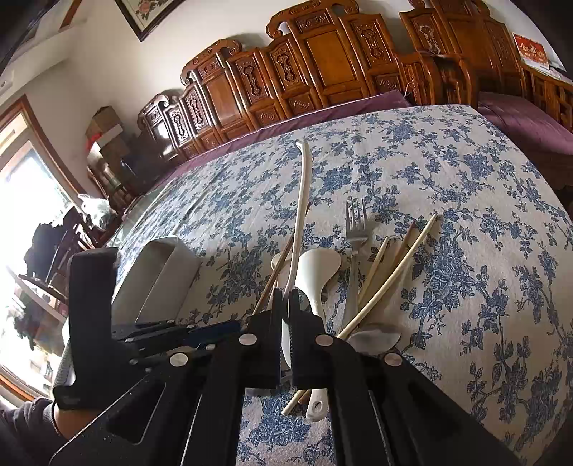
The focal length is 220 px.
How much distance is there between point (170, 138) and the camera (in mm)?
1483

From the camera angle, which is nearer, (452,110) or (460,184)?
(460,184)

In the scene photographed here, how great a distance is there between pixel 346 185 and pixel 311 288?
0.177m

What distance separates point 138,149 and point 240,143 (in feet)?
4.366

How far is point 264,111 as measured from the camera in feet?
3.722

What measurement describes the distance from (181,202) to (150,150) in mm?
1606

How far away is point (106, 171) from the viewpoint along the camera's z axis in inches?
57.69

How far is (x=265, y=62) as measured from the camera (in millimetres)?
934

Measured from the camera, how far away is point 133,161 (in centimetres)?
150.1

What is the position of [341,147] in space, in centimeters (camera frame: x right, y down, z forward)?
(10.8, -18.2, 38.7)

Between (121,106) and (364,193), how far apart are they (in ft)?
7.708

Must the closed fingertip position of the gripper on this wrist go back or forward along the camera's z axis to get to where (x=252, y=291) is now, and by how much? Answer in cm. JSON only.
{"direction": "forward", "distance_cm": 11.7}

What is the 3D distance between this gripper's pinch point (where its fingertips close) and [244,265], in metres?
0.161

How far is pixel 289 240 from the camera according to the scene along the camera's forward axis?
0.269 meters

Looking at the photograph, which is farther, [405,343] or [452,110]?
[452,110]

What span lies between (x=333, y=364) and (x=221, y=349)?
41 mm

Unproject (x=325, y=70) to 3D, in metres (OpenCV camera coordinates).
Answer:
(0.208, -0.881, 0.872)

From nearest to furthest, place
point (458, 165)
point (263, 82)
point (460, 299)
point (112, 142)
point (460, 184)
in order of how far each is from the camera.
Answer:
point (460, 299), point (460, 184), point (458, 165), point (263, 82), point (112, 142)

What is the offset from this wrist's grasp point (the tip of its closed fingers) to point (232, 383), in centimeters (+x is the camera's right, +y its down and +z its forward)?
(-1.7, 0.7, -7.2)

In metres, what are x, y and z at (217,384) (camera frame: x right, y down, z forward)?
(-0.021, 0.044, 0.055)

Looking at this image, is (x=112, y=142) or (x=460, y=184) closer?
(x=460, y=184)

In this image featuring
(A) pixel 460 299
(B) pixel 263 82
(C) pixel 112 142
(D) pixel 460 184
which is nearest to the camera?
(A) pixel 460 299

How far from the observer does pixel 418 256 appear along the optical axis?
7.32 inches

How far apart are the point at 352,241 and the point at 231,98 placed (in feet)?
4.368

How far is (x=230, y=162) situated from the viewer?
23.15 inches

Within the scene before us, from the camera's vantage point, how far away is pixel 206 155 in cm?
133.6

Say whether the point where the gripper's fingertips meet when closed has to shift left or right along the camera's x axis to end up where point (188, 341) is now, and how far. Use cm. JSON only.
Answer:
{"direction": "left", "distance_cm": 8.3}
